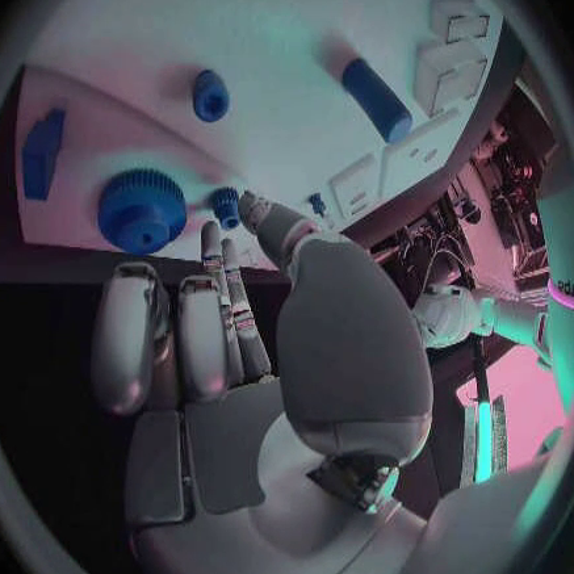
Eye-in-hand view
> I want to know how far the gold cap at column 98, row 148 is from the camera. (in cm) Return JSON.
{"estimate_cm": null}
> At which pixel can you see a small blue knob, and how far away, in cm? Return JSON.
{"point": [226, 204], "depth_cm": 11.4}
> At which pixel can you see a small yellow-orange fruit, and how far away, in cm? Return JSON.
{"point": null, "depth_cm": null}
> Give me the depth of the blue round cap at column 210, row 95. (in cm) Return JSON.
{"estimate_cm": 4.3}
